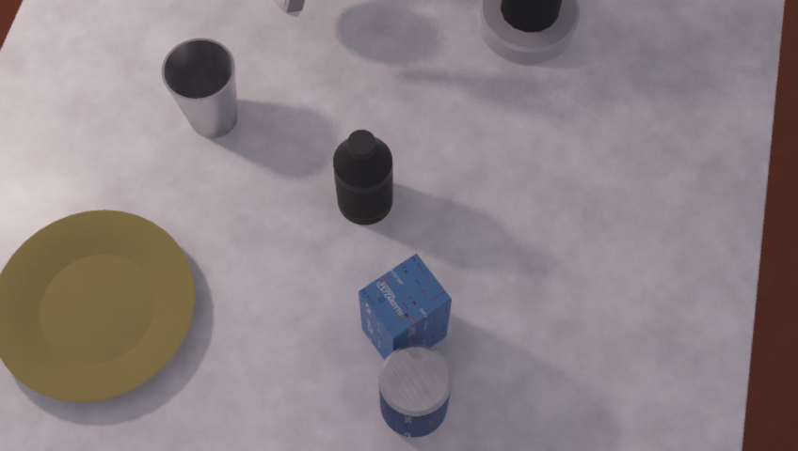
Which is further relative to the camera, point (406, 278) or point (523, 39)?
point (523, 39)

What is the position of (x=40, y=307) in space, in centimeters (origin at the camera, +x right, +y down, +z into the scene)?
(-40.8, 9.4, 117.9)

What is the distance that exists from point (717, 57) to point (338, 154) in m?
0.524

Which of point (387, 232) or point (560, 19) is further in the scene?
point (560, 19)

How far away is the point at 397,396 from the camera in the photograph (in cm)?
103.1

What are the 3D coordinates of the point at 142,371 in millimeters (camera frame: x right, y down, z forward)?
(-281, 160, 1135)

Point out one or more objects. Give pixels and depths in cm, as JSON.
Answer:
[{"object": "cup", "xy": [203, 79], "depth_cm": 125.6}, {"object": "can", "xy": [414, 390], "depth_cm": 103.4}]

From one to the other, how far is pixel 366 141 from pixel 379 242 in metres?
0.158

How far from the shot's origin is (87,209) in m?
1.232

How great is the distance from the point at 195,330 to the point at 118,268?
12.0cm

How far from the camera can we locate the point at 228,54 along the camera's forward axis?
1.191 meters

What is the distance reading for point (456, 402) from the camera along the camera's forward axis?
1141 mm

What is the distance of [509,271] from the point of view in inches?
47.35

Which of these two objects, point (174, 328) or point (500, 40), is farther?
point (500, 40)

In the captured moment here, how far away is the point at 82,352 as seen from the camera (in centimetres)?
115.8

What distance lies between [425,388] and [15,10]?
1.430 m

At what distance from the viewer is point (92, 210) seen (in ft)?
3.956

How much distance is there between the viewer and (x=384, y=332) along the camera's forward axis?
3.473ft
